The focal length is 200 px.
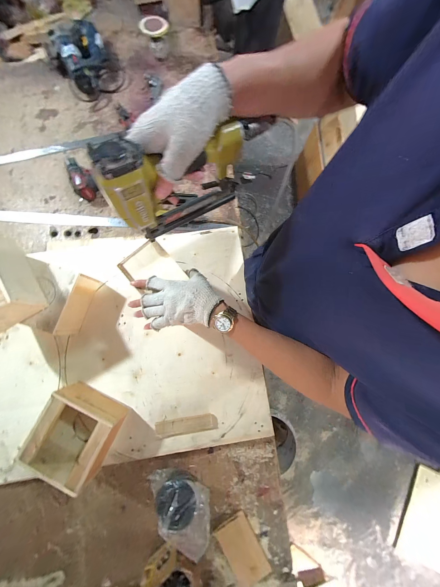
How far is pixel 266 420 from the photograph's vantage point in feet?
1.822

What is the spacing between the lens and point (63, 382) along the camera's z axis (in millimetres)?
543

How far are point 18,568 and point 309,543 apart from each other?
137.5cm

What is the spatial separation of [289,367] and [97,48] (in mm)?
1151

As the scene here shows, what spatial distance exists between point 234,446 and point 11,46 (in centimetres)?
254.4

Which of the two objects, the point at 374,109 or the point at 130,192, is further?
the point at 130,192

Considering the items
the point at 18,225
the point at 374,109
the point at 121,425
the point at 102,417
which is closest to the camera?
the point at 374,109

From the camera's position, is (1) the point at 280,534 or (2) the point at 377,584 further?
(2) the point at 377,584

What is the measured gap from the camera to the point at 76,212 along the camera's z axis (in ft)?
2.177

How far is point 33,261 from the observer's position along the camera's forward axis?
527mm

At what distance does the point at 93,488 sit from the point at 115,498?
0.205ft

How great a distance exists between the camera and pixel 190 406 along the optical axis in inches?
21.59

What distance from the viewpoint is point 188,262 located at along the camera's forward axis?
61.7cm

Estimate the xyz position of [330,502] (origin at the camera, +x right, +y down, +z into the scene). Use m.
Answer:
(0.649, 1.232, 1.191)

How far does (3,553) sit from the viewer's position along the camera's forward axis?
481 millimetres

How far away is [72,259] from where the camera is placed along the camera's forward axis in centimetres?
59.3

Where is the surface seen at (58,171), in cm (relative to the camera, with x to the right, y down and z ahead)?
(-53.9, -40.4, 67.1)

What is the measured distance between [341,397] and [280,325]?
0.141 meters

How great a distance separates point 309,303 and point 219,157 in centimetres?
24.4

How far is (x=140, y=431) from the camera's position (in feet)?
1.746

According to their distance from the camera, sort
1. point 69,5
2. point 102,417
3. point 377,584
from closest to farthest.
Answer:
point 102,417
point 377,584
point 69,5

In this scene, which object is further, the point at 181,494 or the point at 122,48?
the point at 122,48

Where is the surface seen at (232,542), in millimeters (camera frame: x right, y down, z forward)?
(33, 651, 529)
